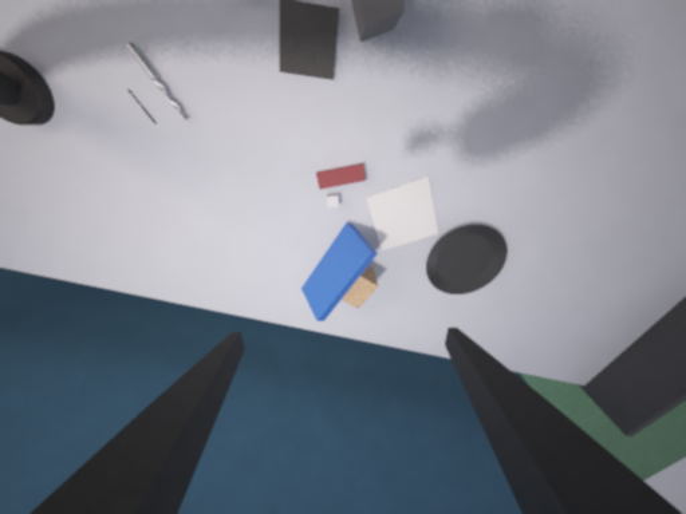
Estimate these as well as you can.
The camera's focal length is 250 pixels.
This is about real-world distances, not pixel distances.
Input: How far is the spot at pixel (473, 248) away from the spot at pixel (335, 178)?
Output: 29.9 cm
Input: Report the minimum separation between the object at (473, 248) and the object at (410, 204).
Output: 1.1 cm
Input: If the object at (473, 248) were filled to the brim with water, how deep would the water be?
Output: 0.9 cm
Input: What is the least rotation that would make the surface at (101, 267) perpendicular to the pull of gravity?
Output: 0°
